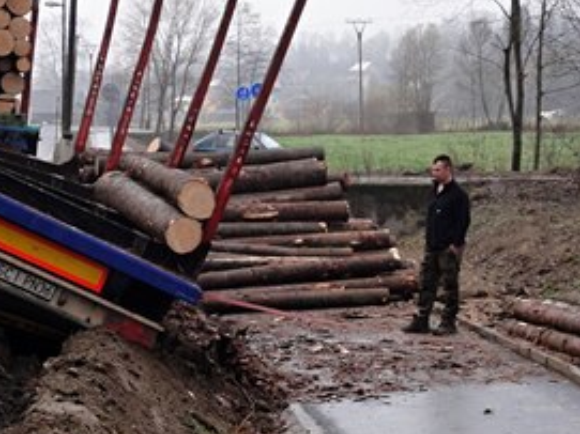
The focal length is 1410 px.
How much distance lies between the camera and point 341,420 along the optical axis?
1070cm

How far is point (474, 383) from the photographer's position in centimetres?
1194

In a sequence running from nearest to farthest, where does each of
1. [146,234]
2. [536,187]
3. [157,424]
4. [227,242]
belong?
[157,424], [146,234], [227,242], [536,187]

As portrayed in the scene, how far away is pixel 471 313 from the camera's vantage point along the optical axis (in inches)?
648

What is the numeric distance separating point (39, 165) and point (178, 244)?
363 centimetres

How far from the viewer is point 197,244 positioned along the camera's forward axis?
1106 centimetres

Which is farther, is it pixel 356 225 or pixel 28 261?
pixel 356 225

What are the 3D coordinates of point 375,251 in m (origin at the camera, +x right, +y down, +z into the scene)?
(1.07, 0.43, 17.68)

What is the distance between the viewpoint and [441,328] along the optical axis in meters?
14.6

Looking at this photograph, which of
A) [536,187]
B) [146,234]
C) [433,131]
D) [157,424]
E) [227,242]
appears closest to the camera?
[157,424]

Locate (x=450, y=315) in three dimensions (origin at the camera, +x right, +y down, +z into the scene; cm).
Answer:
(165, 101, 1452)

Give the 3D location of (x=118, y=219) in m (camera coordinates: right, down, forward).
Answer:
(-1.50, 0.02, 12.38)

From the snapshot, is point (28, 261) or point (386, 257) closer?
point (28, 261)

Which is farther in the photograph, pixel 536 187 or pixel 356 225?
pixel 536 187

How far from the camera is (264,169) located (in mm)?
18626

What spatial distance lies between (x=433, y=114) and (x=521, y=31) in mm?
39759

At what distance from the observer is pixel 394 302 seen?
1699 centimetres

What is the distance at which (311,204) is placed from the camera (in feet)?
59.7

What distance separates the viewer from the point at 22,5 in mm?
17925

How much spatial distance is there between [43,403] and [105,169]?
6290 millimetres

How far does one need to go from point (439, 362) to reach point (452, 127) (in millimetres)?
62586

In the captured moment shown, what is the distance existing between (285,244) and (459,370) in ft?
17.2

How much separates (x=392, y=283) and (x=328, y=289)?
37.0 inches
